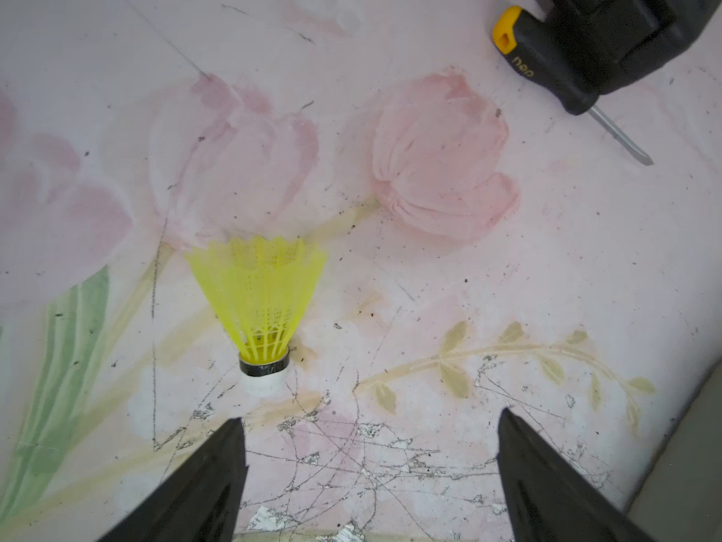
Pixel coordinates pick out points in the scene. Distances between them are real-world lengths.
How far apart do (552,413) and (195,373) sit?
0.244 m

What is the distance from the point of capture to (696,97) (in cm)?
24.3

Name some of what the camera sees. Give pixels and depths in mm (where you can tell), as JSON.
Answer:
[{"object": "screwdriver", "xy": [550, 60], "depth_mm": 193}, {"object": "loose shuttlecock", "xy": [260, 305]}]

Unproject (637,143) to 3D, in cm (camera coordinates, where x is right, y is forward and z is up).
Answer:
(22.3, 23.2, 9.6)

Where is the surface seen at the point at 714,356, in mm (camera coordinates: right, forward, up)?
(303, 249, -68)

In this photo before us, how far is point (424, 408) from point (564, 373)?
11.3 cm

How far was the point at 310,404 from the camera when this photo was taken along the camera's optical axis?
0.623 feet

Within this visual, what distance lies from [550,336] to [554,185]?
105mm

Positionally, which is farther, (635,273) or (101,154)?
(635,273)

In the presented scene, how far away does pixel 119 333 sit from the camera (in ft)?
0.562

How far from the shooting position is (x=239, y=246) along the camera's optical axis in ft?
0.591

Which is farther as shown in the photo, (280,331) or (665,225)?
(665,225)

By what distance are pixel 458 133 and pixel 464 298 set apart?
0.348 feet

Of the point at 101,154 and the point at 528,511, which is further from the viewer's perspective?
the point at 101,154

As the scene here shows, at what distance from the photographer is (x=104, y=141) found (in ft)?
0.552

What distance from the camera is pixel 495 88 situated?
209 mm

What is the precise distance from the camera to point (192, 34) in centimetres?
17.5

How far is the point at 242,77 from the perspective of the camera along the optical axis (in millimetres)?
180
